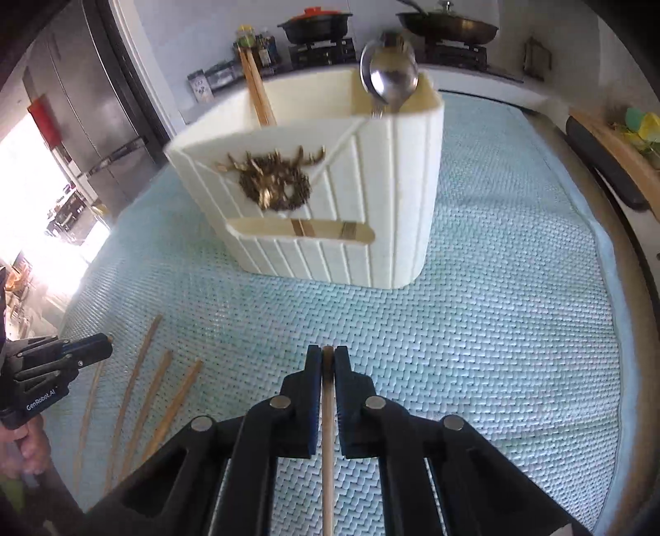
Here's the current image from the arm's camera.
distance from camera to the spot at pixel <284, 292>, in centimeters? Approx. 19.7 centimetres
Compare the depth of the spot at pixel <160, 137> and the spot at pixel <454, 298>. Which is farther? The spot at pixel <160, 137>
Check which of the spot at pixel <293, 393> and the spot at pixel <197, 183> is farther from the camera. The spot at pixel <197, 183>
